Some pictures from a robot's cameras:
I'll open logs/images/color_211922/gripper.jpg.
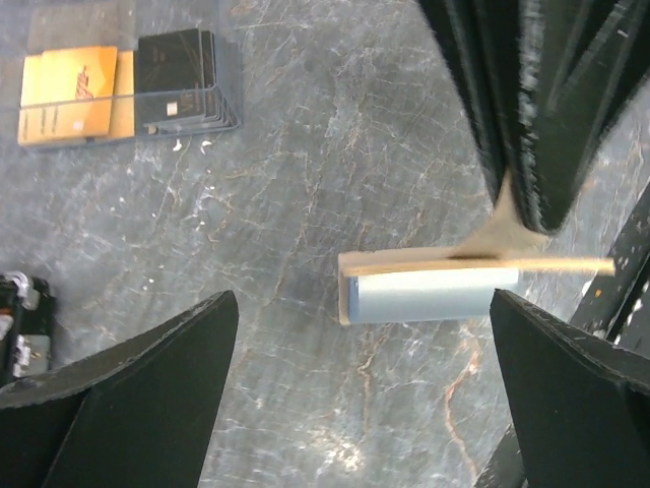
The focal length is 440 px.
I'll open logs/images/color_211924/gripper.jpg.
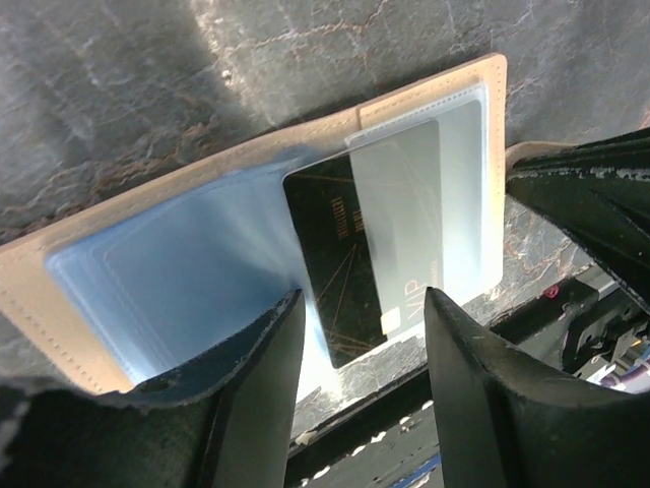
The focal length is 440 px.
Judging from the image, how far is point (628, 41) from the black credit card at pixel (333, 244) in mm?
155 mm
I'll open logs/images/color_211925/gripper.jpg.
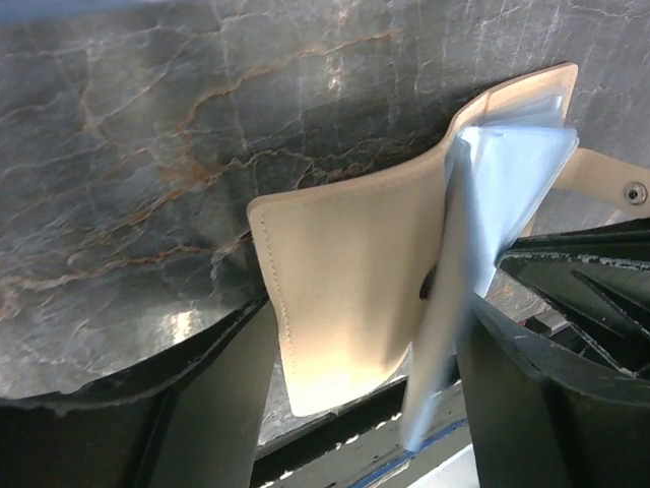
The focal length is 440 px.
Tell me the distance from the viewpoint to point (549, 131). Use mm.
163 mm
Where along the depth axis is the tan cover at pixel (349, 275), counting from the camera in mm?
150 mm
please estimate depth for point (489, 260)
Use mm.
202 mm
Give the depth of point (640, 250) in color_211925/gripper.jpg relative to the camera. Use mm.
167 mm
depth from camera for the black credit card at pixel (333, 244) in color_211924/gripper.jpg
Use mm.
142 mm
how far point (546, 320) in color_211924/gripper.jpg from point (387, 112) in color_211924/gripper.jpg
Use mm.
194 mm
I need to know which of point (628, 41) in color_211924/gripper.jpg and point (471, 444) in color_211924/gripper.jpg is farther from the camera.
point (628, 41) in color_211924/gripper.jpg
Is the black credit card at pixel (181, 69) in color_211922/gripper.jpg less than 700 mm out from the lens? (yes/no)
yes
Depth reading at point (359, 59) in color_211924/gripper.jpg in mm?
126 mm
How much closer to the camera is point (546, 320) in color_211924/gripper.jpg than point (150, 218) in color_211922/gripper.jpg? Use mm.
124 mm
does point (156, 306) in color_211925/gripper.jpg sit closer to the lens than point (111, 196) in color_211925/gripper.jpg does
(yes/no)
no
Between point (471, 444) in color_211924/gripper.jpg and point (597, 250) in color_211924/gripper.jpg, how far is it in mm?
113 mm
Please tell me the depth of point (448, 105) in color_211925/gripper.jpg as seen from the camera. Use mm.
149 mm
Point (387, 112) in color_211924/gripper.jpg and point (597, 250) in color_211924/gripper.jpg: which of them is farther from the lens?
point (597, 250) in color_211924/gripper.jpg
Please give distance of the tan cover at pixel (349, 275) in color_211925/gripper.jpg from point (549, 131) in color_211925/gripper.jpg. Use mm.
97 mm
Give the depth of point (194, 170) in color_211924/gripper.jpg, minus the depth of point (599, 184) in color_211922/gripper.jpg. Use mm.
-222 mm
